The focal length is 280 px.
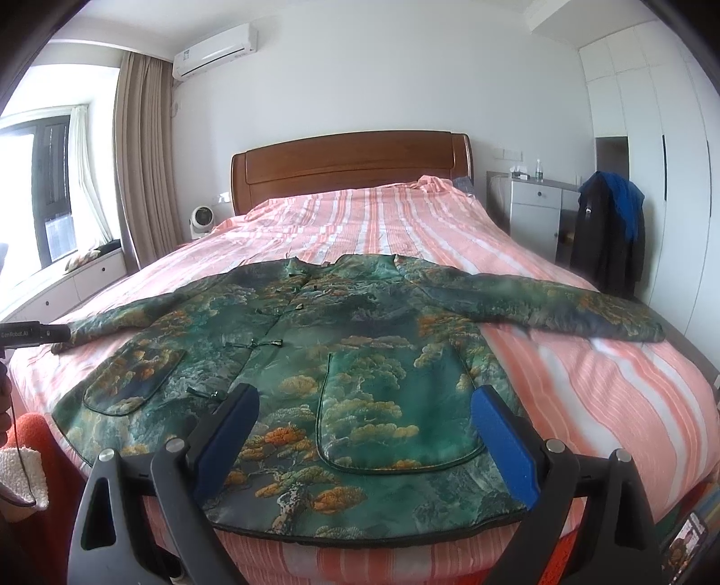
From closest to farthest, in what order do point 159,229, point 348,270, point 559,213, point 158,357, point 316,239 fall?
point 158,357, point 348,270, point 316,239, point 559,213, point 159,229

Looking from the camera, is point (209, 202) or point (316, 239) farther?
point (209, 202)

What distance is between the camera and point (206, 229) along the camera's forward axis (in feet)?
6.78

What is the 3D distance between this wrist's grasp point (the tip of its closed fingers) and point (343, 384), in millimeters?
114

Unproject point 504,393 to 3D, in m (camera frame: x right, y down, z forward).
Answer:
(0.117, 0.069, 0.203)

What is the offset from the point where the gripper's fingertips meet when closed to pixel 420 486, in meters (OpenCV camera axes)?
(0.035, 0.076, 0.021)

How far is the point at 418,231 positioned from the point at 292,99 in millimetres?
1792

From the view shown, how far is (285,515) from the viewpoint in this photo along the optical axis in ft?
0.43

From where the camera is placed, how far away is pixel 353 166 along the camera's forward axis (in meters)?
1.86

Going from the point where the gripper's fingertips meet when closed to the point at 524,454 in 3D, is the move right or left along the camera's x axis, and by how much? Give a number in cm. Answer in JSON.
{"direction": "right", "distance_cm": 4.7}

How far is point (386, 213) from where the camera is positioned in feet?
5.02

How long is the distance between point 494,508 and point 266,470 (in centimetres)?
15.4

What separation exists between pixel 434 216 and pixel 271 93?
1793 millimetres

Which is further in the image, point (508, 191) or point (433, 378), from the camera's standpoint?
point (508, 191)

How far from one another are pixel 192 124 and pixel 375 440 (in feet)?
9.75

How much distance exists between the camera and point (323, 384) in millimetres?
243

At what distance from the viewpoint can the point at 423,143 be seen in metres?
1.77

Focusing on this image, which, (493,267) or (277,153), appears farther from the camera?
(277,153)

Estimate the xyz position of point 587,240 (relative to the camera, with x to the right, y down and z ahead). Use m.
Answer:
(1.376, -0.430, 1.264)

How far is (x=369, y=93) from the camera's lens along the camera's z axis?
5.619ft

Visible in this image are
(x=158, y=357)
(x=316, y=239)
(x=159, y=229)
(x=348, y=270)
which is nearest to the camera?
(x=158, y=357)

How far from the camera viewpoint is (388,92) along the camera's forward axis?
169.9 centimetres

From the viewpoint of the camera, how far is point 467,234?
90.8 cm

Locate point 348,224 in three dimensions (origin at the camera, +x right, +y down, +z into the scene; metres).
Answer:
(-0.070, -0.414, 1.296)

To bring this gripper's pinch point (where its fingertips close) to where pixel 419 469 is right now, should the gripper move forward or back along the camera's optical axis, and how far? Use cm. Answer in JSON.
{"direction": "forward", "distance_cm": 3.3}

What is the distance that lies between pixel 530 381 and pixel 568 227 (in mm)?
1982

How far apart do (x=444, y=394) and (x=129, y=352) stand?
0.41 meters
